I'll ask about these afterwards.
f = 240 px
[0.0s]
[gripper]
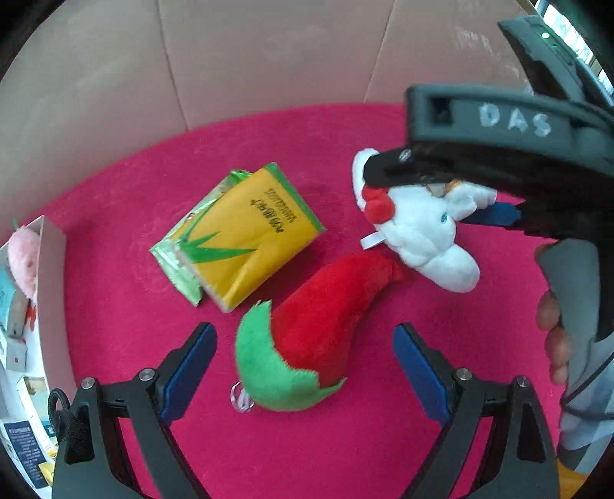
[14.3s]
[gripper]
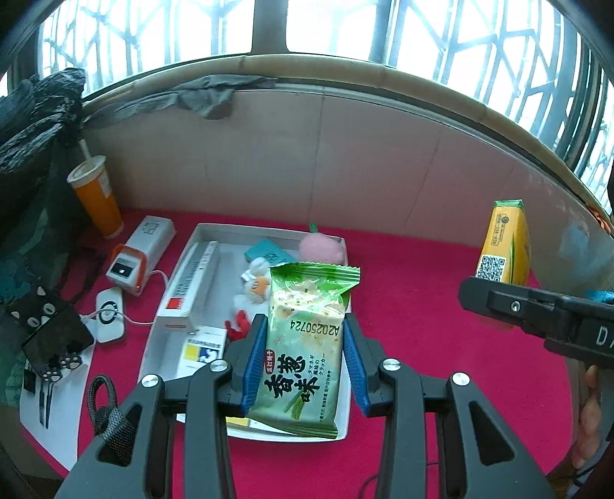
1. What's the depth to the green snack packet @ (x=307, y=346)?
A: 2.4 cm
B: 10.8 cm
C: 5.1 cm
B
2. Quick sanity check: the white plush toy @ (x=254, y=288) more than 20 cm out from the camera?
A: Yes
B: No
A
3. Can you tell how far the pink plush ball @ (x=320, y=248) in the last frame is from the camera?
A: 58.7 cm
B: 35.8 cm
B
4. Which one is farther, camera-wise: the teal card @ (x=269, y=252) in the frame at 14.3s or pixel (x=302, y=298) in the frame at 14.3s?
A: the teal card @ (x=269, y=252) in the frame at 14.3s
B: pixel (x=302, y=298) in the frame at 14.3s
A
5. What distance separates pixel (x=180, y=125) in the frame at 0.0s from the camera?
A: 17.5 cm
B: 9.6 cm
A
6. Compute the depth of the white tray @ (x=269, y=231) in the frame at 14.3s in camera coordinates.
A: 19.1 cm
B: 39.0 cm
B
